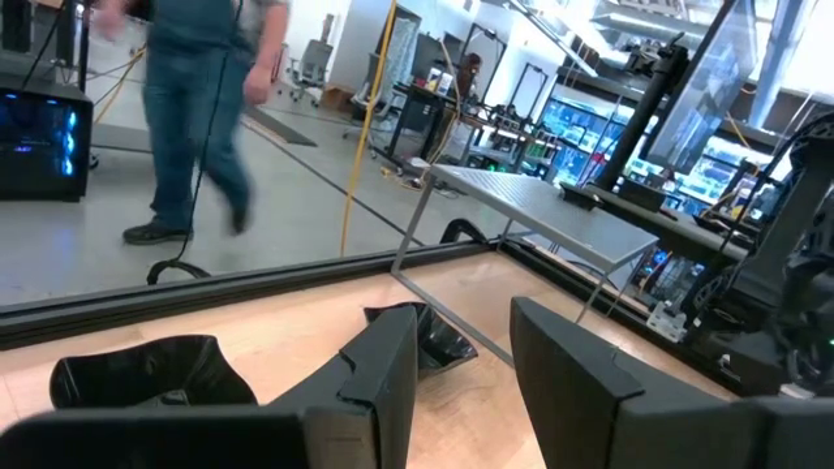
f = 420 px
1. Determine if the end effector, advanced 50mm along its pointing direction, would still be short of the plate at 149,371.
Yep
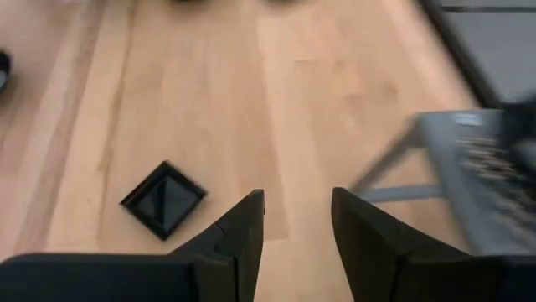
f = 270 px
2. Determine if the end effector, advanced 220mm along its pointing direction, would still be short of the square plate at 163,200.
Nope
